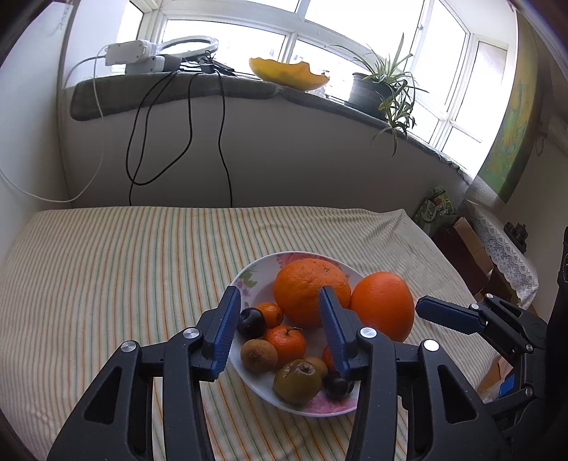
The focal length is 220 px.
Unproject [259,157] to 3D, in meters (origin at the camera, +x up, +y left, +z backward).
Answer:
(0.164, 0.043, -0.440)

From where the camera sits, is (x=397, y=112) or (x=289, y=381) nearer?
(x=289, y=381)

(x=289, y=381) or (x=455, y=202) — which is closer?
(x=289, y=381)

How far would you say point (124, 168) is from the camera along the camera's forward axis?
12.92 inches

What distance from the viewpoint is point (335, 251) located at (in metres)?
0.320

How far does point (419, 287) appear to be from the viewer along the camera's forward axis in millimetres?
300

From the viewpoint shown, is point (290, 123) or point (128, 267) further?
point (290, 123)

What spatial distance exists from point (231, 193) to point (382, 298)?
1.327 ft

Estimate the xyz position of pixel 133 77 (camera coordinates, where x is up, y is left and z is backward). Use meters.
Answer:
(0.283, 0.262, -0.246)

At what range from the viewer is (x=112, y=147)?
11.77 inches

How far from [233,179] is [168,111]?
207 millimetres

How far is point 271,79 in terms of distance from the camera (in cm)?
37.6

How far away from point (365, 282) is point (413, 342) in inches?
5.36

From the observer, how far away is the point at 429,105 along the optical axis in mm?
1286

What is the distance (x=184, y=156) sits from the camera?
14.75 inches

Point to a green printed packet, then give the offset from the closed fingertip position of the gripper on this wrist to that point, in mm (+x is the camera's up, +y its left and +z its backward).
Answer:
(435, 210), offset (134, -630, -582)

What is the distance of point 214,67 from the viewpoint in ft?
1.052

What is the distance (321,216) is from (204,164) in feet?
0.823

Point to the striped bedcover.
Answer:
(124, 270)
